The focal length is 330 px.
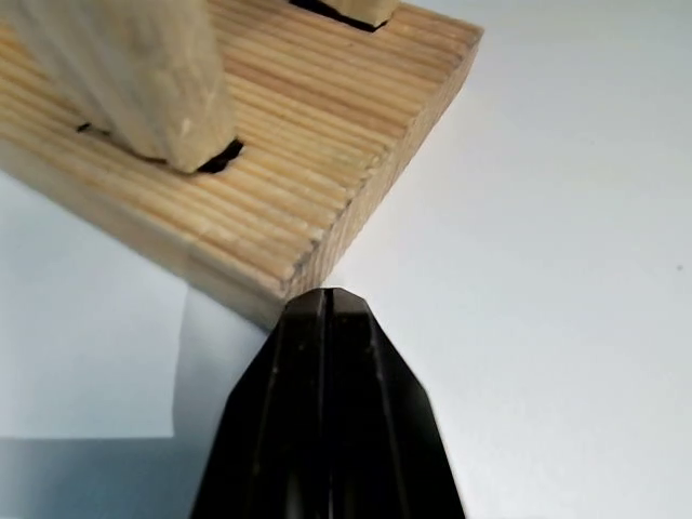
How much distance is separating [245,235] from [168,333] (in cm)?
4.1

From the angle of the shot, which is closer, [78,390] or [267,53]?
[78,390]

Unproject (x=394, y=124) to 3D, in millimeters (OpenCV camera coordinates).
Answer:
(20, -54, 116)

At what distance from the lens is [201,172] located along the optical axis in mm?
98

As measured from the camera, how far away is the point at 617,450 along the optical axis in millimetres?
89

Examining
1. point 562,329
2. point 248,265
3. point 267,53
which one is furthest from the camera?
point 267,53

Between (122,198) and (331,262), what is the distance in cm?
6.3

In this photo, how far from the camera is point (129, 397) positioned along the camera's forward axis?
0.091 m

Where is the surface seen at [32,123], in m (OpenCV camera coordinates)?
(-0.099, -0.050, 0.105)

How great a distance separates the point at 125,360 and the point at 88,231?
0.051m

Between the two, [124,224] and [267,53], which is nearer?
[124,224]

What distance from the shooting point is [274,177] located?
0.326ft

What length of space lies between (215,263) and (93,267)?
5.3 cm

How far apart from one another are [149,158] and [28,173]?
5.1cm

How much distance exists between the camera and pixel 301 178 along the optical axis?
101 mm

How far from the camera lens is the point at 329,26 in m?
0.143

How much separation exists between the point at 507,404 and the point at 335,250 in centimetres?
6.7

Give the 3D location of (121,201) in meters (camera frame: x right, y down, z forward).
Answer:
(-0.061, -0.022, 0.093)

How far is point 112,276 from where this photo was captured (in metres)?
0.108

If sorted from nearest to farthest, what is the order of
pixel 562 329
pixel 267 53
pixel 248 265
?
pixel 248 265, pixel 562 329, pixel 267 53

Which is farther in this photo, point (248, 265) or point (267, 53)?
point (267, 53)

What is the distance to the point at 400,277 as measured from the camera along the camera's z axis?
11.3 cm

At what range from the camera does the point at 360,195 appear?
0.335 feet
